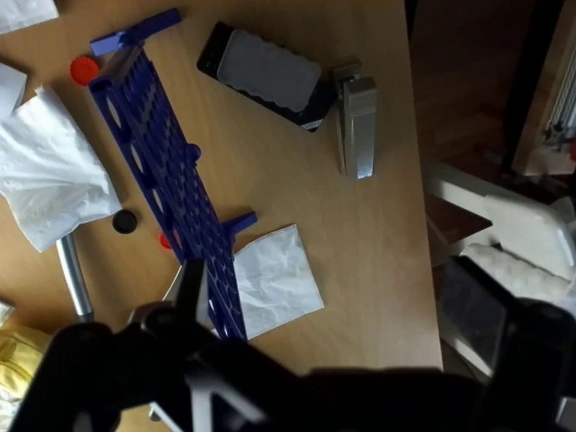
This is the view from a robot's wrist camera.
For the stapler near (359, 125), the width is 4.5cm.
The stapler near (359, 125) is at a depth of 50.1cm.
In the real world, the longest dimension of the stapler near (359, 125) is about 13.7cm.
